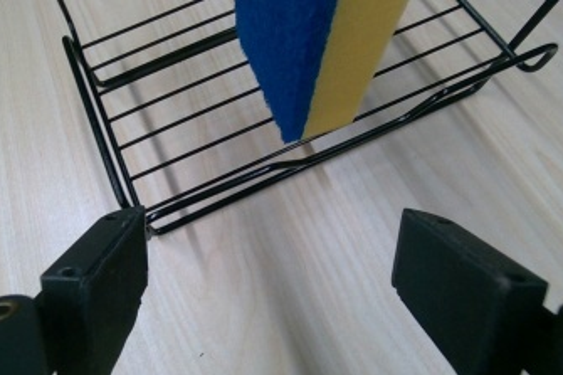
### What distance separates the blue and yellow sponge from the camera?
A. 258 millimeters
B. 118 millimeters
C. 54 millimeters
B. 118 millimeters

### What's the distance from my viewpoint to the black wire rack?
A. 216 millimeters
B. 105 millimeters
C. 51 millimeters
A. 216 millimeters

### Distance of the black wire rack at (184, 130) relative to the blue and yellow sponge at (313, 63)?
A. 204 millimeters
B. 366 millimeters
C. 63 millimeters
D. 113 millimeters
D. 113 millimeters

